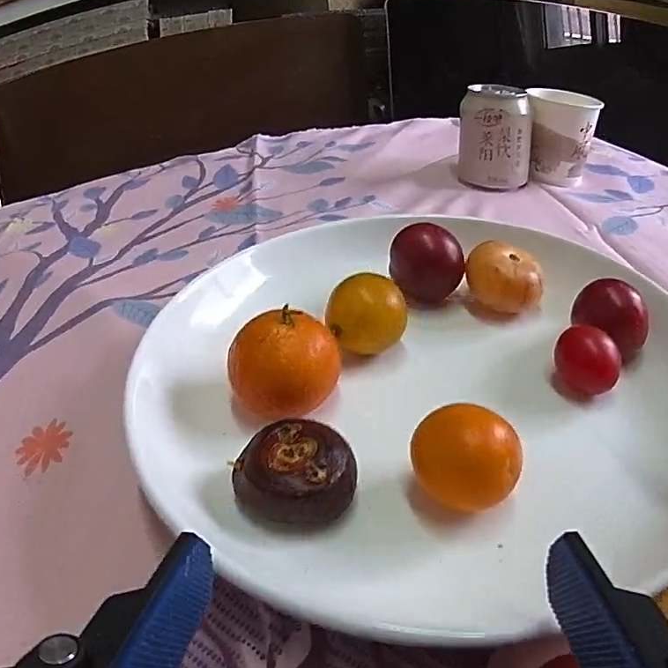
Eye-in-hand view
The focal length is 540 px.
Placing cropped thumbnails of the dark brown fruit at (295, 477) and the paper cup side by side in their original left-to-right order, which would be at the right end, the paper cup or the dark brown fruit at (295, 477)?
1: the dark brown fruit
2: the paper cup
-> 2
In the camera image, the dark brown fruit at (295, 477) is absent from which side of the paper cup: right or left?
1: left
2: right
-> 2
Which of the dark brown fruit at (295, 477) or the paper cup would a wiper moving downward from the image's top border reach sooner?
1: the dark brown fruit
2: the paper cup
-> 2
